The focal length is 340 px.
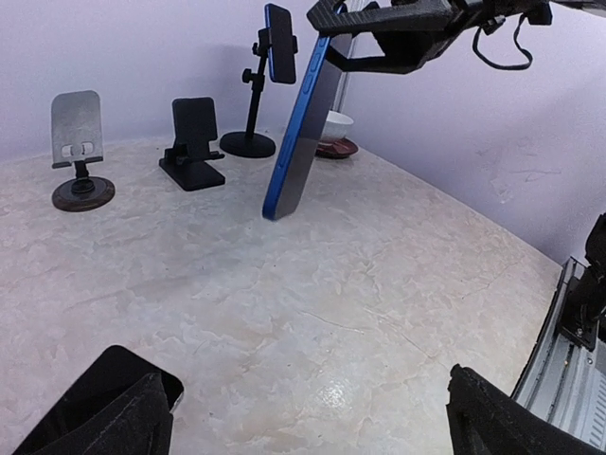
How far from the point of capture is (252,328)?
0.909ft

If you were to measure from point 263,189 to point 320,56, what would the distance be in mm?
342

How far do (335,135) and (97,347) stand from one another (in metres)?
0.613

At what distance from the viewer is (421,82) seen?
2.397 ft

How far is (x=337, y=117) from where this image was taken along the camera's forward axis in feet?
2.489

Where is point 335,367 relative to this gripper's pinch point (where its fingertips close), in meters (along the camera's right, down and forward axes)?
(0.025, 0.064, 0.165)

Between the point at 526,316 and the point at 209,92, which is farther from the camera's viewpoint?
the point at 209,92

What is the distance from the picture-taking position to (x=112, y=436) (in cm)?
6.0

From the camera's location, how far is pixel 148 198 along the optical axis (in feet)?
1.378

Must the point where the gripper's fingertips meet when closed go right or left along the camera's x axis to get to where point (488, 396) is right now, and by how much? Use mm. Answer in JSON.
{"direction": "right", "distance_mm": 47}

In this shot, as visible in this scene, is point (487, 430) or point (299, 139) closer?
point (487, 430)

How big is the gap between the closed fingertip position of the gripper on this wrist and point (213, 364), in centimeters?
16.9

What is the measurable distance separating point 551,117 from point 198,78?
2.424 ft

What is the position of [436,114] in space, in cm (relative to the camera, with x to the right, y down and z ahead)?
(31.5, -27.1, 72.5)

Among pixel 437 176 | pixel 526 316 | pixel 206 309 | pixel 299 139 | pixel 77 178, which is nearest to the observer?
pixel 299 139

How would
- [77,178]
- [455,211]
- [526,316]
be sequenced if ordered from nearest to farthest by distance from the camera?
[526,316], [77,178], [455,211]

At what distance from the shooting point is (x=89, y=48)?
0.454m

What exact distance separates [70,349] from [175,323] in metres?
0.094

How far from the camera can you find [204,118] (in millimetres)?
465

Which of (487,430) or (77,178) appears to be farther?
(77,178)

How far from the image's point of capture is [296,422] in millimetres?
210

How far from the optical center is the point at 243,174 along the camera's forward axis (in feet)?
1.764

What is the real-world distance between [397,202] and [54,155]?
534mm

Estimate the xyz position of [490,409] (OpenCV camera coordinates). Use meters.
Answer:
(0.048, 0.046, 0.067)

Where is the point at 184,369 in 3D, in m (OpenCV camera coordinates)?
(-0.090, 0.107, 0.227)

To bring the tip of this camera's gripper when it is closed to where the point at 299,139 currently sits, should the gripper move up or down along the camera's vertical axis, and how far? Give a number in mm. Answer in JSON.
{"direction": "up", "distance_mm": 103}

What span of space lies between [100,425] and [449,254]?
0.472 meters
